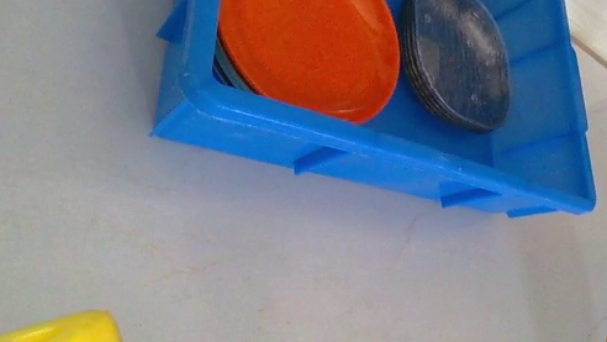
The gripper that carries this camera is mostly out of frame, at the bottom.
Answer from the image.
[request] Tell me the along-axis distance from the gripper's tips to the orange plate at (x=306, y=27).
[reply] 11.0 inches.
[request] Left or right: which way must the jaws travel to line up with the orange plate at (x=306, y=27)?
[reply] Left.
